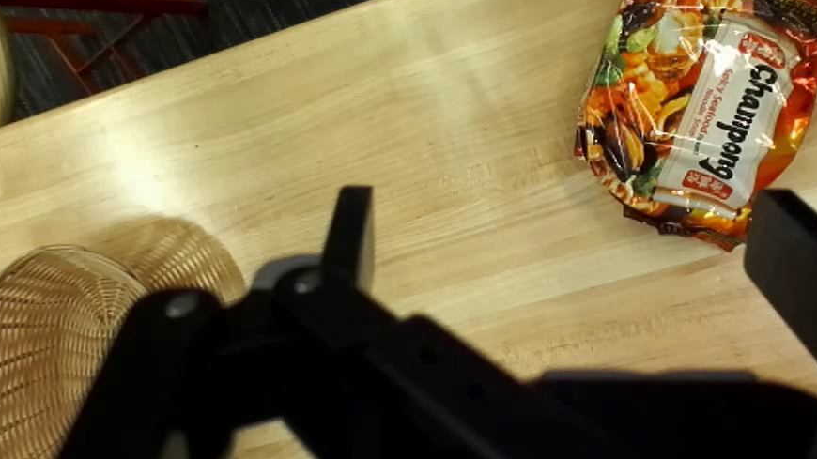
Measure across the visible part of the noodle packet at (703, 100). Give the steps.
True span ≈ 12.9 cm
Opposite edges: (599, 61), (802, 138)
Span in pixels = √((802 - 599)² + (138 - 61)²) = 217 px
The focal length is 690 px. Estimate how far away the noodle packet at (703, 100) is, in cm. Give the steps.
Distance = focal length × true span / span in pixels = 690 × 12.9 / 217 = 41.0 cm
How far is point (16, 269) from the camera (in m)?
0.475
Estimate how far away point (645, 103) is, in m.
0.418
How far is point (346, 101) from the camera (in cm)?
48.6
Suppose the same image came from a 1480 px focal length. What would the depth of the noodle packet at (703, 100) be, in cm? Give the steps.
Distance = focal length × true span / span in pixels = 1480 × 12.9 / 217 = 88.0 cm
